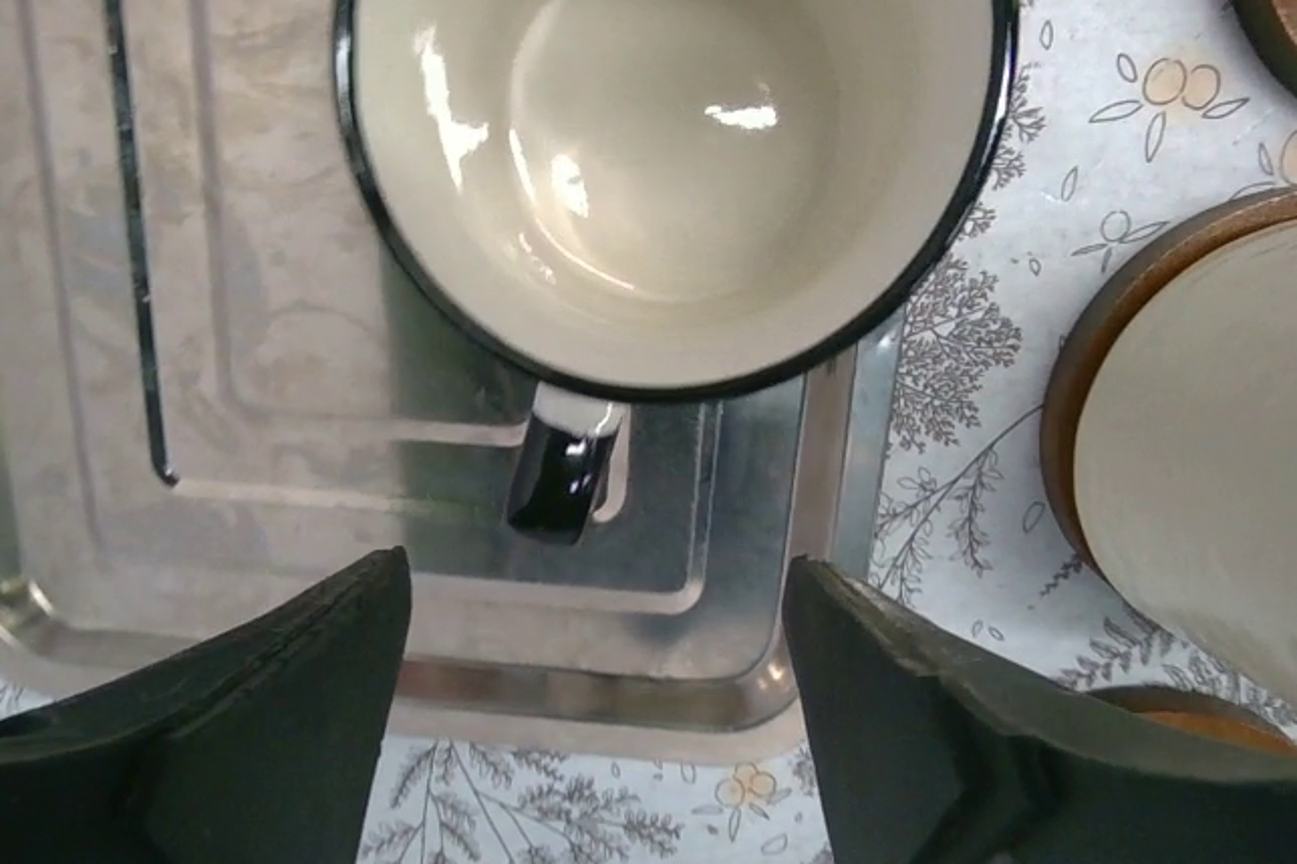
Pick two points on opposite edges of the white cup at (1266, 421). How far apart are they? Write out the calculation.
Physical span ≈ 9.2 cm
Opposite edges: (1266, 232), (1266, 685)
Apparent span = 685 − 232 = 453 px
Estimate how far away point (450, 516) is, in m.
0.237
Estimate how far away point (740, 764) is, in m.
0.246
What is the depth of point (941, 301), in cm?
21.0
